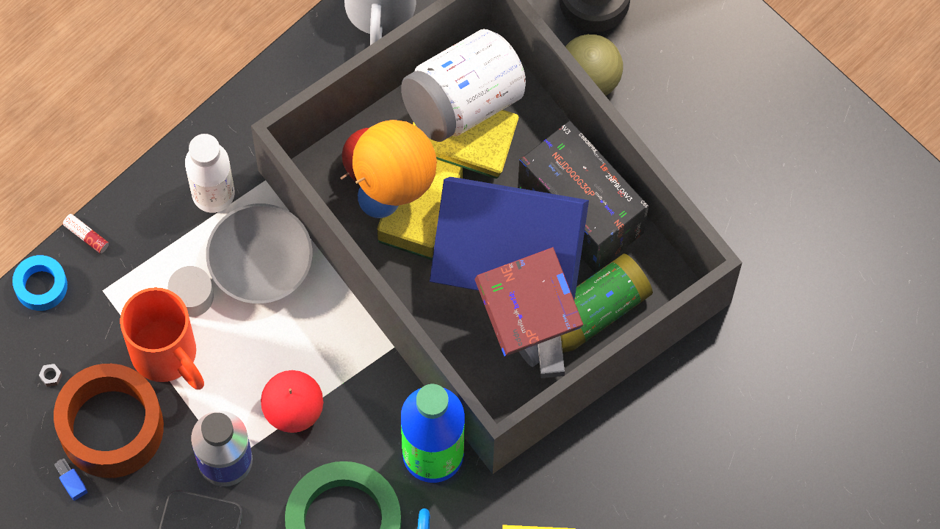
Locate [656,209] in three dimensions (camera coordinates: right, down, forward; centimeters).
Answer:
(18.7, -5.6, 299.5)

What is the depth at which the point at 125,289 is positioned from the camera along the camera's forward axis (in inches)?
118.45

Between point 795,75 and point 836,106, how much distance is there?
5.4cm

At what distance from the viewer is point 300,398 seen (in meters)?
2.913

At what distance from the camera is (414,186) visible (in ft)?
9.518

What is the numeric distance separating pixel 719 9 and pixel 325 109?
0.436m

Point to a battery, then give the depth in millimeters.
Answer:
(85, 234), 3014 millimeters

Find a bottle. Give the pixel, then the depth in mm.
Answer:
(209, 174), 2950 mm

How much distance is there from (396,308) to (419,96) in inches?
8.57

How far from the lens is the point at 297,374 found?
2929 millimetres

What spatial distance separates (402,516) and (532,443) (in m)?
0.148

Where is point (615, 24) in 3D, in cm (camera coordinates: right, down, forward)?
(15.1, -24.9, 310.2)

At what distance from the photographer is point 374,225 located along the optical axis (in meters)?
3.031

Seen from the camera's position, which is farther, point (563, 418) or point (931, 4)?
point (931, 4)

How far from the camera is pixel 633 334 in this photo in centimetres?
287.0

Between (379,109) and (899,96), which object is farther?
(899,96)

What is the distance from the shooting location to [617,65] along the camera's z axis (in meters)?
3.040

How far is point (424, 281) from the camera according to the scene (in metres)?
3.011

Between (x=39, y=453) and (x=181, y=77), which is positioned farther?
(x=181, y=77)
